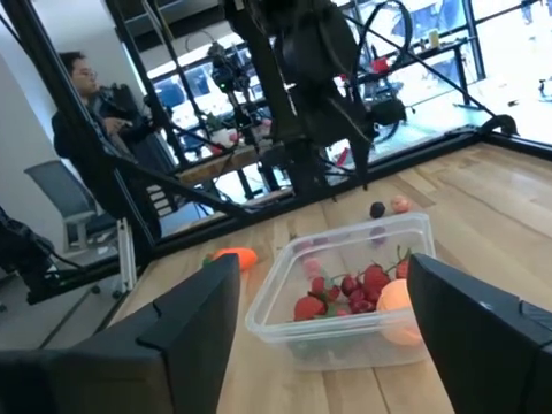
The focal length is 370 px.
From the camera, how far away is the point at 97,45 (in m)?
3.56

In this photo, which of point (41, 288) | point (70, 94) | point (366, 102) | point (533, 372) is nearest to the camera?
point (533, 372)

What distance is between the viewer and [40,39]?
0.65m

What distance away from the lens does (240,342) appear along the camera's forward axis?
42.8 cm

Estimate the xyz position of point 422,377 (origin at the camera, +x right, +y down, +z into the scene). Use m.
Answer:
(0.117, 0.136, 0.290)

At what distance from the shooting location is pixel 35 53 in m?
0.65

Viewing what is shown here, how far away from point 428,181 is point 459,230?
209mm

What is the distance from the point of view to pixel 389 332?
0.28 m

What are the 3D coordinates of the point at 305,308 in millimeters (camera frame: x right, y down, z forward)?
(30, 103, 377)

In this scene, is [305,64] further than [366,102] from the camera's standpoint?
No

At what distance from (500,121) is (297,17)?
555 mm

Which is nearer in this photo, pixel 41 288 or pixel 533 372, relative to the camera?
pixel 533 372

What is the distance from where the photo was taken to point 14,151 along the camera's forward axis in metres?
3.35

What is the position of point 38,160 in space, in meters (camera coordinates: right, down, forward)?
(-2.068, -0.407, 3.381)

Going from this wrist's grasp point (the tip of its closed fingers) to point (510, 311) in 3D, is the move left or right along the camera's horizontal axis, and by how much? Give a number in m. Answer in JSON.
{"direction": "right", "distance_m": 0.027}

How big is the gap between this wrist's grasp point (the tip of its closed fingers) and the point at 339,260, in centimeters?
33.3

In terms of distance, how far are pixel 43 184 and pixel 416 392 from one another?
3.38 meters

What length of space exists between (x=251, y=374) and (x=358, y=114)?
11.91 inches

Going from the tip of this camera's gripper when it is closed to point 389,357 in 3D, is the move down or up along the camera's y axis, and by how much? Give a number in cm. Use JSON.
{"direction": "down", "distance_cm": 10.8}

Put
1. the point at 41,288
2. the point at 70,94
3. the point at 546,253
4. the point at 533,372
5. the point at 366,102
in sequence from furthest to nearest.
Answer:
1. the point at 41,288
2. the point at 70,94
3. the point at 366,102
4. the point at 546,253
5. the point at 533,372

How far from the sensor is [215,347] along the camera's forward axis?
82 millimetres

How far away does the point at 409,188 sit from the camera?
66.5cm

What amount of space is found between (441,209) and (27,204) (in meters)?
3.81

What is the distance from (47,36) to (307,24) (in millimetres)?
519

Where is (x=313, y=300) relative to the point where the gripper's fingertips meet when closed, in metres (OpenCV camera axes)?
(0.021, 0.076, 0.272)

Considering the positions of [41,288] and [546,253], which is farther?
[41,288]

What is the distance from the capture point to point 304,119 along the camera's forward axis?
1.443ft
